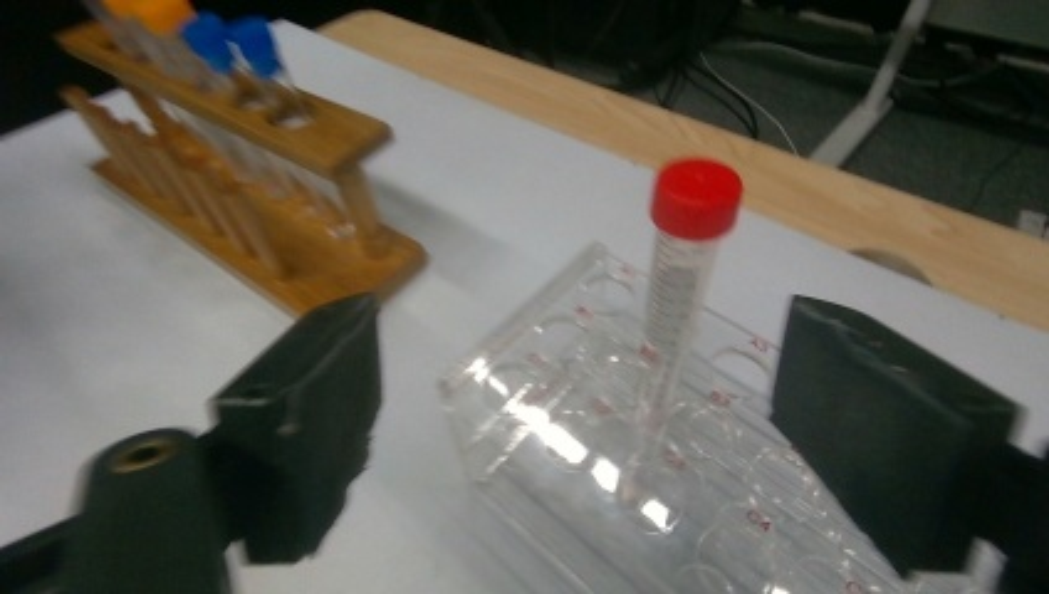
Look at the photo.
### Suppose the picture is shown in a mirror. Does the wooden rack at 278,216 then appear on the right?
Yes

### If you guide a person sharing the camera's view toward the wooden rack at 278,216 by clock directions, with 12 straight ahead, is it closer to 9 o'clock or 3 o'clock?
9 o'clock

